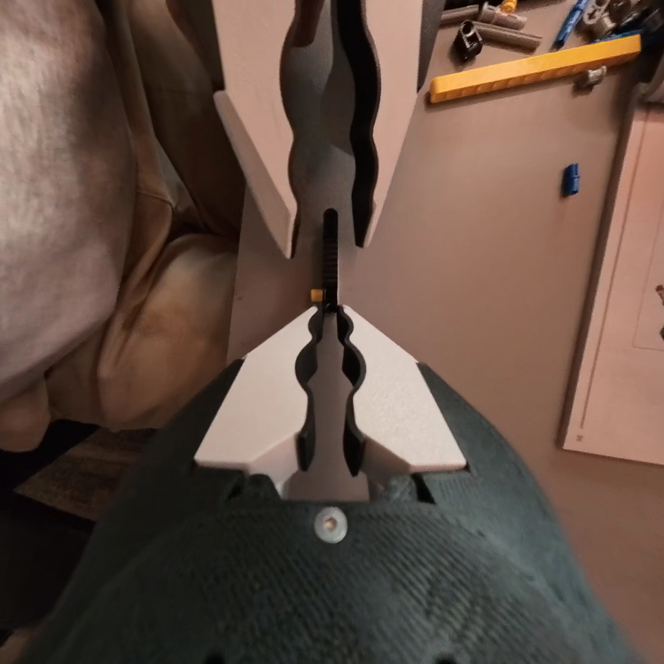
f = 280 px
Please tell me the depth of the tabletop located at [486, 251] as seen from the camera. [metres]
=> 0.159
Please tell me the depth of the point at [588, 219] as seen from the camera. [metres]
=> 0.154
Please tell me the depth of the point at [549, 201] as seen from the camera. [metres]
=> 0.155
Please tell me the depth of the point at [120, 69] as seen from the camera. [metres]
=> 0.187
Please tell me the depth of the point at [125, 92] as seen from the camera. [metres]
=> 0.194
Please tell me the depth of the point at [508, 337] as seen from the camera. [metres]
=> 0.162
